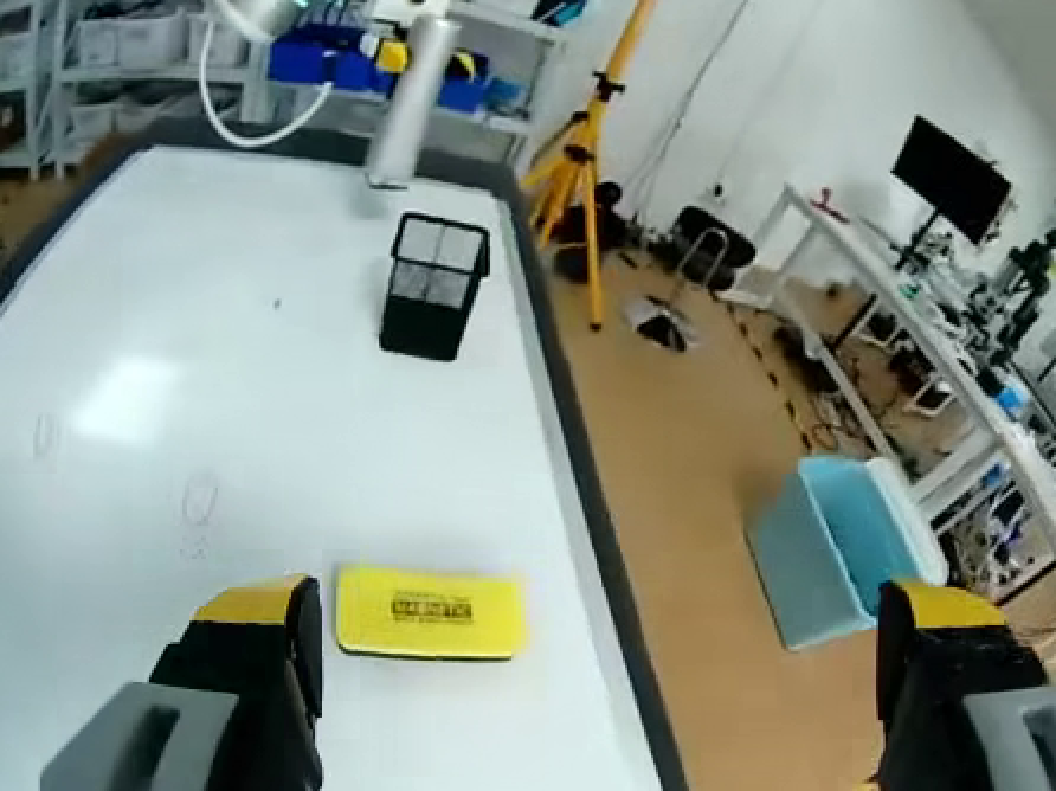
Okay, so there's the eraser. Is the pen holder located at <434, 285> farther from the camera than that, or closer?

farther

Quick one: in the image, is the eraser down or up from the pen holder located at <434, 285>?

down

